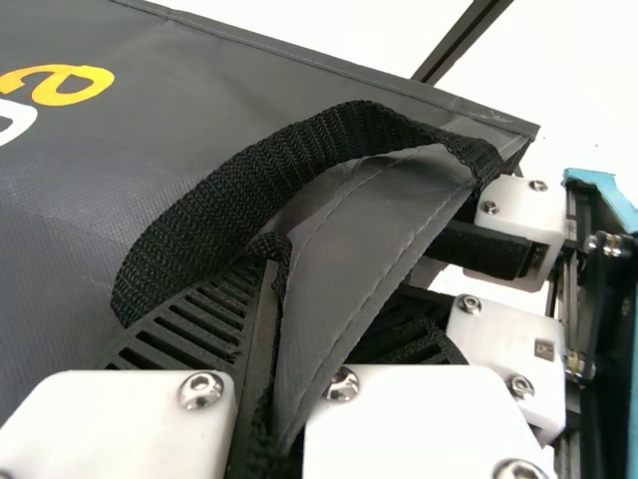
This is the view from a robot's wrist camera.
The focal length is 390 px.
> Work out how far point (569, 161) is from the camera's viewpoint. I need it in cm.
60.0
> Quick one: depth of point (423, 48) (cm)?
41.2
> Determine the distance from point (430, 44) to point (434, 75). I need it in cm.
4.7
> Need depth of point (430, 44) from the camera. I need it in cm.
40.8
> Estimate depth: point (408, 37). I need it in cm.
39.5
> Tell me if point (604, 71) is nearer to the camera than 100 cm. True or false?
true
